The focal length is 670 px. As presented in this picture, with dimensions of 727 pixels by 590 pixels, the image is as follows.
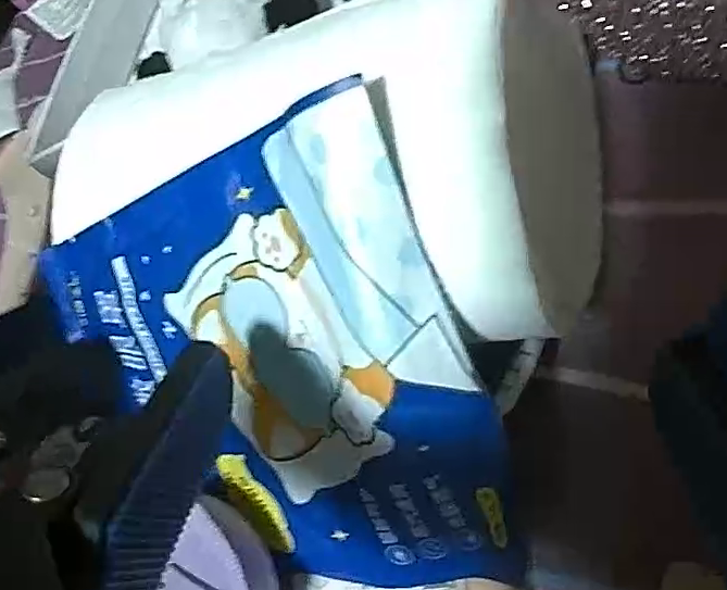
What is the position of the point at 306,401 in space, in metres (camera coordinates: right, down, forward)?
(-0.011, 0.021, 0.131)

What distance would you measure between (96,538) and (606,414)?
10.0 centimetres

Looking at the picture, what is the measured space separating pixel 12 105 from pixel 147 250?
34.8cm

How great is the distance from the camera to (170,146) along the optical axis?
5.68 inches

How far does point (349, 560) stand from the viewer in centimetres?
13.9

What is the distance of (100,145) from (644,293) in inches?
5.48

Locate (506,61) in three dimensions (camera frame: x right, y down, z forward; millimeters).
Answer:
(23, -37, 101)

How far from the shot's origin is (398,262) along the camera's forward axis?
112 millimetres

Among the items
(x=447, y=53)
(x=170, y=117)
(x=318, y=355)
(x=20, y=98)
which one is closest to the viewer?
(x=447, y=53)

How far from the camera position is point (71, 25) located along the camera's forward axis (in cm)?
37.6

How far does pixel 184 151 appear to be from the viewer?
0.14 m

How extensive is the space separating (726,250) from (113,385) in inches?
6.03

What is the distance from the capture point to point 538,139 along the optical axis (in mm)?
113

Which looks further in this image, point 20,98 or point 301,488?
point 20,98

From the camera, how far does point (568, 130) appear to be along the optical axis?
130 mm

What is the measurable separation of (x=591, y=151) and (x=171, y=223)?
9.6 cm

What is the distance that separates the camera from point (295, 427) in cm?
13.5

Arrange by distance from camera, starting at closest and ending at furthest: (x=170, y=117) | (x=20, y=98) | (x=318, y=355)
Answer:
1. (x=318, y=355)
2. (x=170, y=117)
3. (x=20, y=98)

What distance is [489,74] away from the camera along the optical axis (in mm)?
100

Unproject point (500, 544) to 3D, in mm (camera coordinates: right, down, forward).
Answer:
(25, 50, 123)

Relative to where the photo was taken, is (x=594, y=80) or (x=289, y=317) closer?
(x=289, y=317)

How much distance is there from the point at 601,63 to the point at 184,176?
110 mm

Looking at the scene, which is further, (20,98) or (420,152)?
(20,98)
